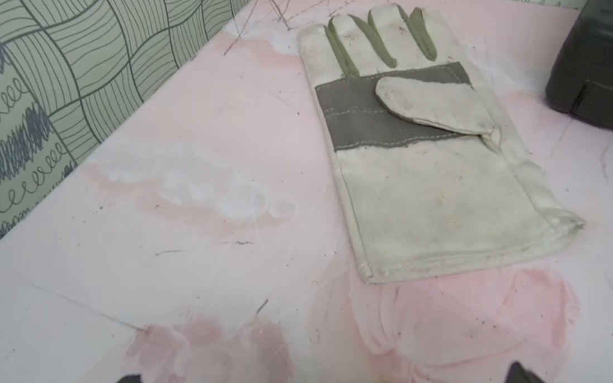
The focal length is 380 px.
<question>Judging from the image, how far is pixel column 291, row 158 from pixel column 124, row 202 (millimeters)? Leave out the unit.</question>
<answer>107</answer>
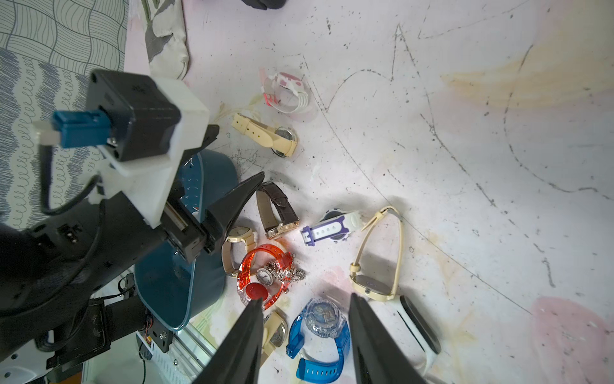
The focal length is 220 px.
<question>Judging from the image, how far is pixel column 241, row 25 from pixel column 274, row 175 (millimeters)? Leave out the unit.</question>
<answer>220</answer>
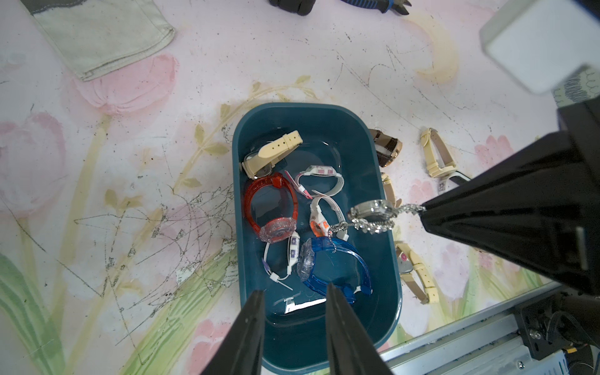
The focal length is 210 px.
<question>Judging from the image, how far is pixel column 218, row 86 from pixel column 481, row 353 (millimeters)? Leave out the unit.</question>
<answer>516</answer>
